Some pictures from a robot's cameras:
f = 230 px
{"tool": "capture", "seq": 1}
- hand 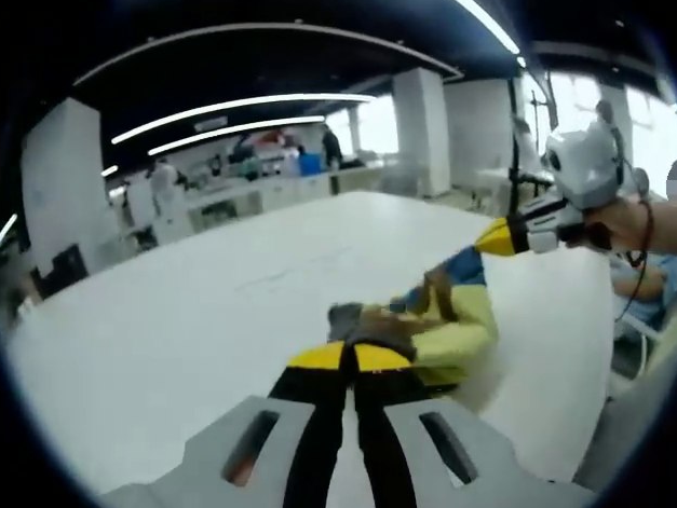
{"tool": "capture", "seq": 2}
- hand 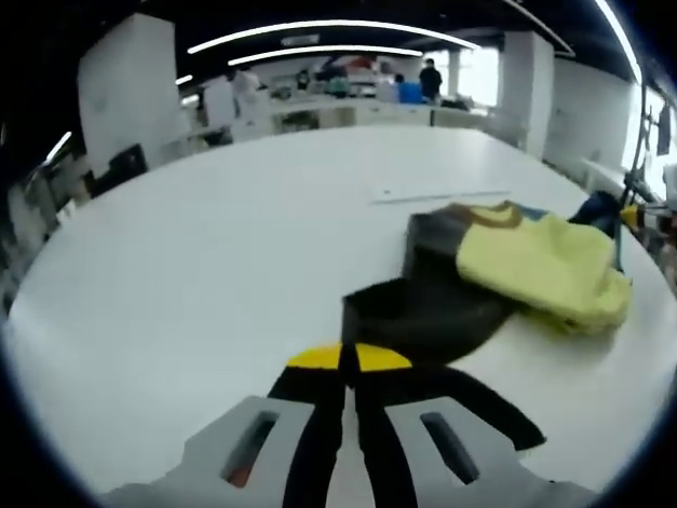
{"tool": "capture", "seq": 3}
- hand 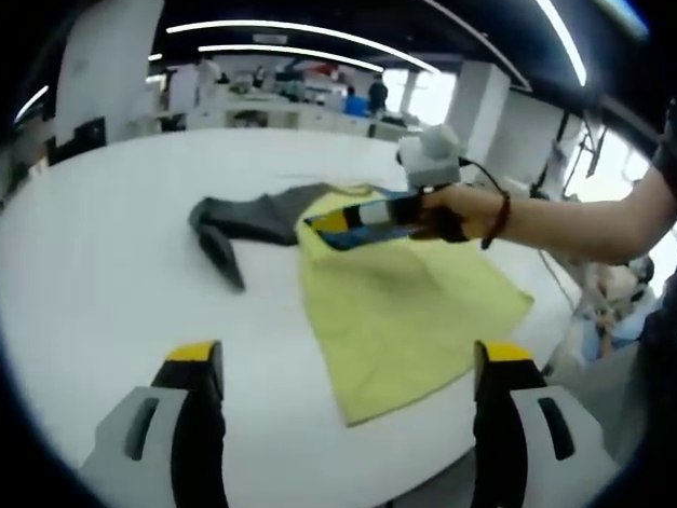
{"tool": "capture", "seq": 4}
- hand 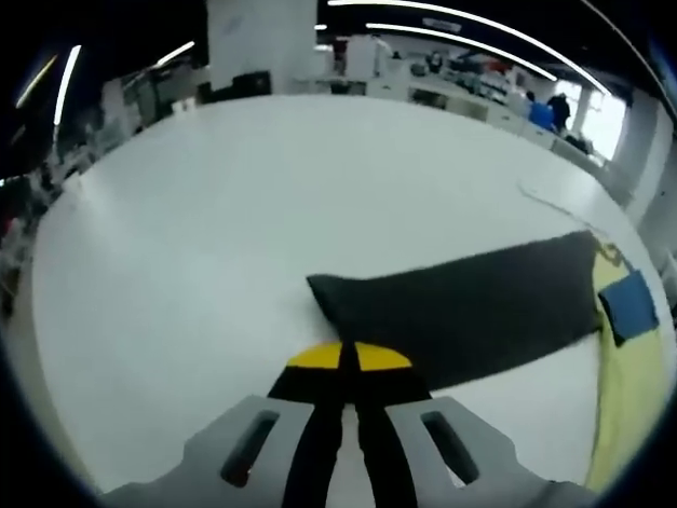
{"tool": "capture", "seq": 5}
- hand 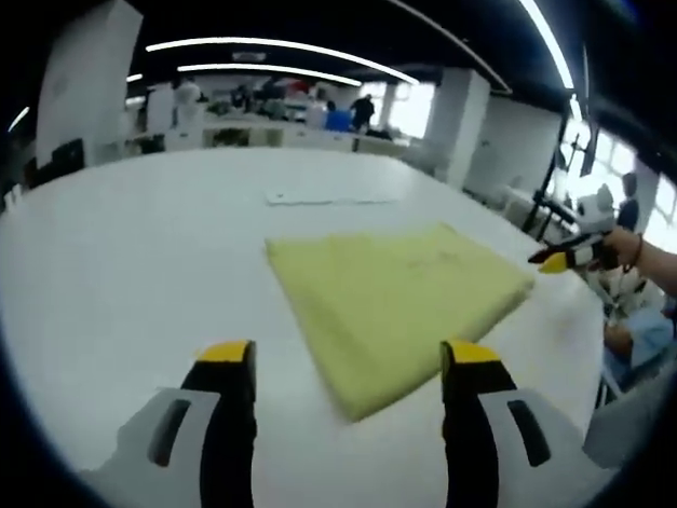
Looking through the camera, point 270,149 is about 0.8 meters away.
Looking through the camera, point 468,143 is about 3.5 meters away.
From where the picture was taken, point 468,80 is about 2.8 meters away.
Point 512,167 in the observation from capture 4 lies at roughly 0.4 meters from the camera.
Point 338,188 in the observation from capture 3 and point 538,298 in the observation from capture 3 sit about 0.5 meters from each other.
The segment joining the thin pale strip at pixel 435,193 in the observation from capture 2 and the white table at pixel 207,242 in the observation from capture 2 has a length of 0.3 meters.
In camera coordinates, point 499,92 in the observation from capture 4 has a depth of 3.0 meters.
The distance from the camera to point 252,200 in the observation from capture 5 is 0.4 meters.
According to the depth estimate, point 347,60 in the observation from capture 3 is 4.2 meters from the camera.
